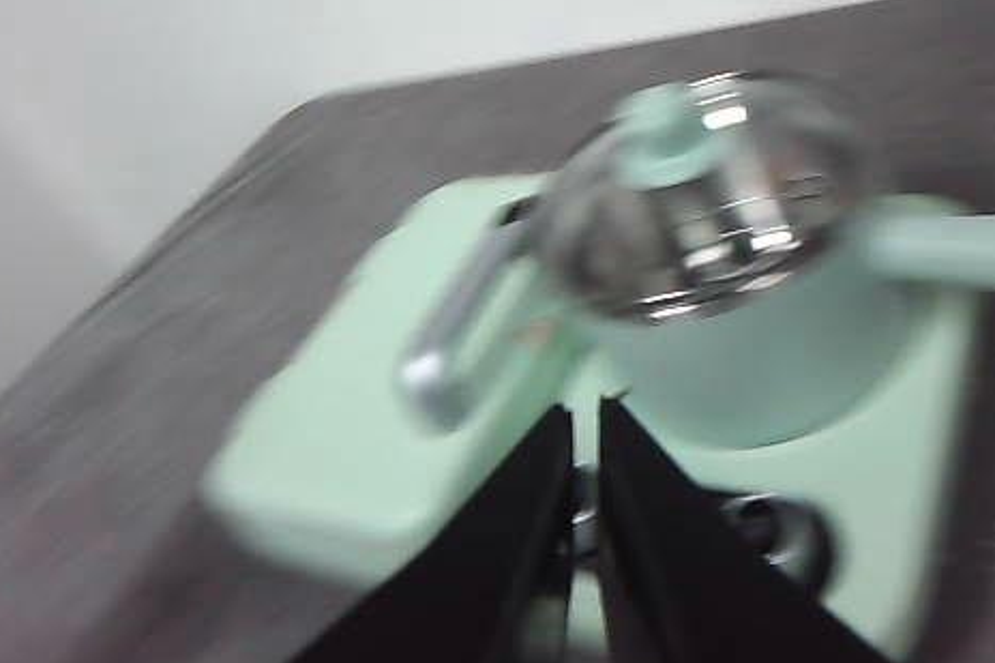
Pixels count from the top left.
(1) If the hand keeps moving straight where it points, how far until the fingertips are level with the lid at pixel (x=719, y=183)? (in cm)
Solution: 27.8 centimeters
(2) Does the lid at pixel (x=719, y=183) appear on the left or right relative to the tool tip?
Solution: right
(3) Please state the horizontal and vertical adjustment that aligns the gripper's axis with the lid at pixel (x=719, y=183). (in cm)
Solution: right by 5.8 centimeters, down by 6.8 centimeters
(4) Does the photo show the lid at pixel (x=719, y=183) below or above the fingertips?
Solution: above
